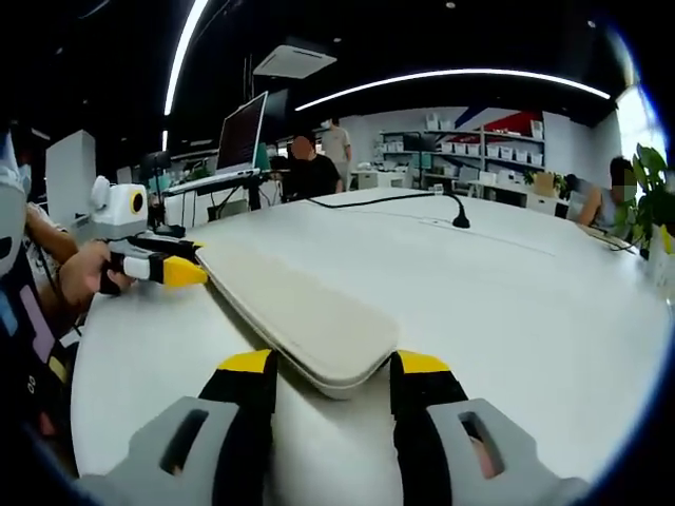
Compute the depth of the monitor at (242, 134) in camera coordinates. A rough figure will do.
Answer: I'd say 24 inches.
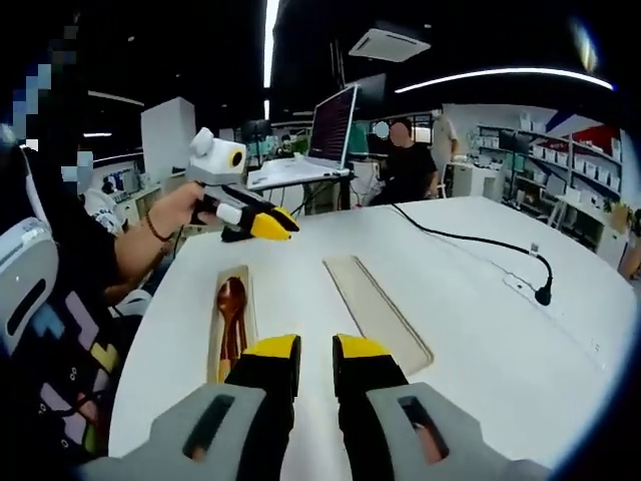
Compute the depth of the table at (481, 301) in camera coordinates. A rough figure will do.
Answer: I'd say 9 inches.
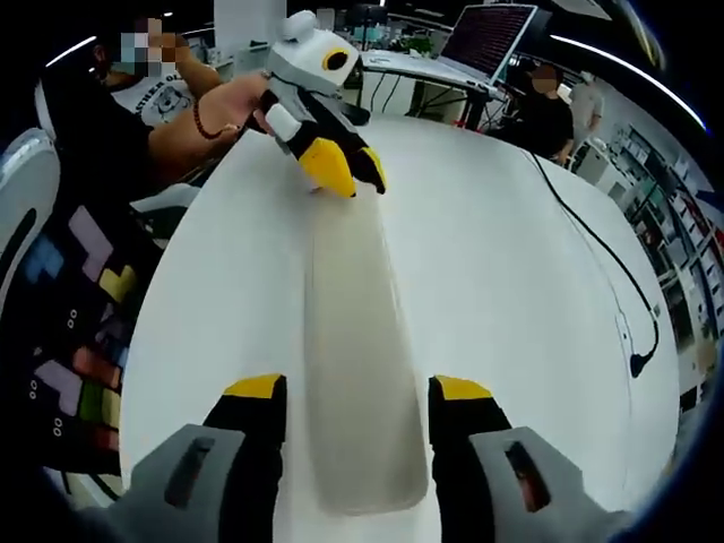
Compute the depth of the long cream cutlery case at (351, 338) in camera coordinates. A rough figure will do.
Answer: I'd say 5 inches.
